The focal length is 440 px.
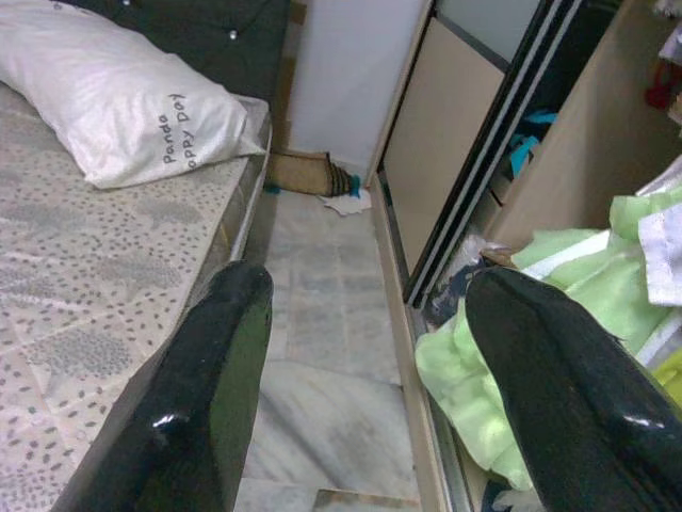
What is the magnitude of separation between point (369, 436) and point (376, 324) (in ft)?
1.094

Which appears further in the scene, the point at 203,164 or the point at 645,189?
the point at 203,164

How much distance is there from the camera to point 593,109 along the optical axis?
2.886ft

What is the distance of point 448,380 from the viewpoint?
0.810 m

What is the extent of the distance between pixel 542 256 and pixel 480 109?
0.407 m

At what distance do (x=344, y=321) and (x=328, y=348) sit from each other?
0.110 metres

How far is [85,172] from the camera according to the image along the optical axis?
70.2 centimetres

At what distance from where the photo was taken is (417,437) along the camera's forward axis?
3.106ft

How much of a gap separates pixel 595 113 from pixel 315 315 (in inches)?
31.57

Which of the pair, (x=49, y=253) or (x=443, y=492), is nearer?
(x=49, y=253)

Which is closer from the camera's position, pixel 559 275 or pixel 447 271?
pixel 559 275

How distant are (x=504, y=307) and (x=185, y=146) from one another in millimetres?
823

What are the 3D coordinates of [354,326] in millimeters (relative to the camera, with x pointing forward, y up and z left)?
(1181, -195, -30)

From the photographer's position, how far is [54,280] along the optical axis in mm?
554

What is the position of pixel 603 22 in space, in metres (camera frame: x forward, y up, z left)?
(0.823, 0.443, -0.498)

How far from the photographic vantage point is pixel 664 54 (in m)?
0.635

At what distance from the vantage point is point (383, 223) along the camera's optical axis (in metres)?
1.492

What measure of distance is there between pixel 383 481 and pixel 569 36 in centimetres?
95.4

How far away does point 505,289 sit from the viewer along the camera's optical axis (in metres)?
0.087

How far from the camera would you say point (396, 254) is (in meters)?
1.332

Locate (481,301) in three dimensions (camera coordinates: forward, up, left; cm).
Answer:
(9.9, -1.1, -3.2)

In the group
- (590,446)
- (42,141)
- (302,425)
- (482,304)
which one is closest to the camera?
(590,446)

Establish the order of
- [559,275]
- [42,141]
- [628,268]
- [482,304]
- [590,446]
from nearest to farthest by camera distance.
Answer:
[590,446]
[482,304]
[628,268]
[559,275]
[42,141]
